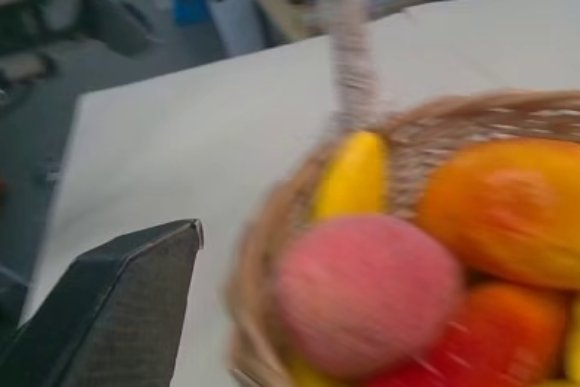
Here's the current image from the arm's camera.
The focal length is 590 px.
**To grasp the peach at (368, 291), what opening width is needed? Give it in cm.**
Looks like 6.4cm.

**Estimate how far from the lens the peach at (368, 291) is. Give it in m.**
That's 0.192m.

